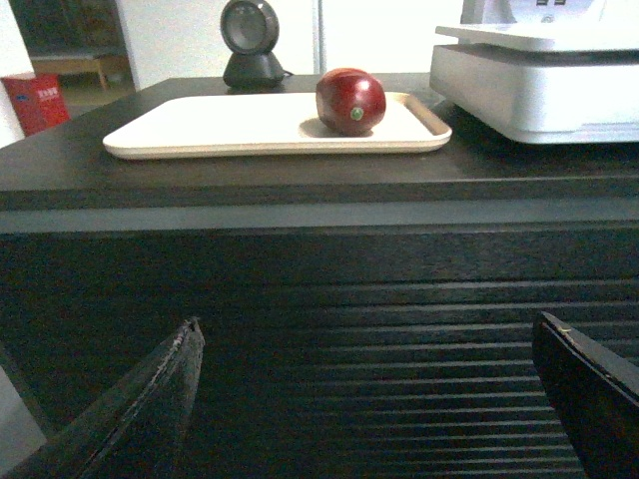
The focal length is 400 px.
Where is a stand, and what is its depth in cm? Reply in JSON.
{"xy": [252, 45], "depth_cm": 64.4}
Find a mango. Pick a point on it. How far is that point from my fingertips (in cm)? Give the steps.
Where the fingertips would meet: pixel (363, 338), depth ≈ 10.0 cm
Mango: pixel (349, 100), depth ≈ 34.6 cm
Ahead = object depth - fingertip depth = 34.6 - 10.0 = 24.6 cm
Right of the fingertips ≈ 0.9 cm
Down from the fingertips ≈ -15.0 cm
Distance = √(ahead² + right² + down²) = √(24.6² + 0.9² + (-15.0)²) = 28.8 cm
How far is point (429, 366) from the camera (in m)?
0.36
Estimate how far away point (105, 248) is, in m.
0.31
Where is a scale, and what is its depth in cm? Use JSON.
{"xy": [539, 84], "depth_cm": 28.1}
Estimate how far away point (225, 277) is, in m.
0.31
